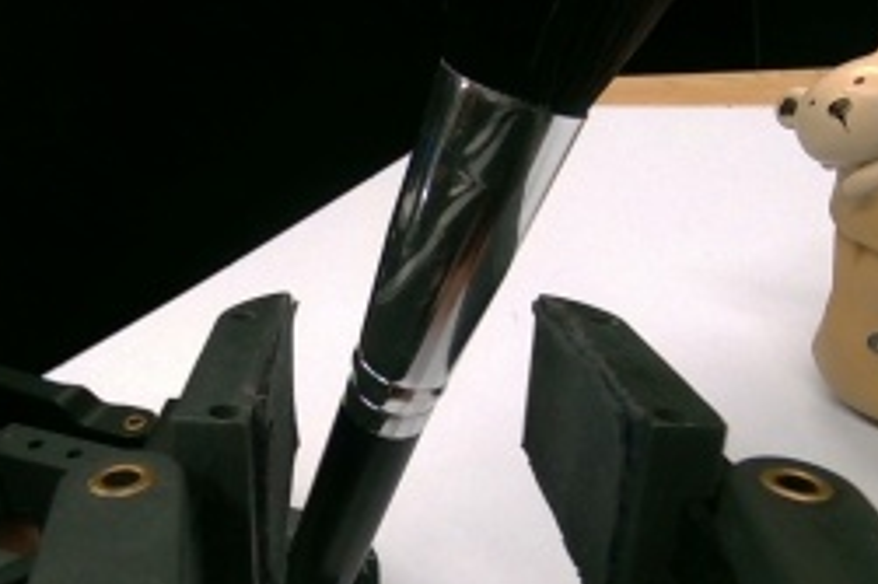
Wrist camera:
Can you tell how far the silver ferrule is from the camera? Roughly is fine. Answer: Roughly 8 centimetres
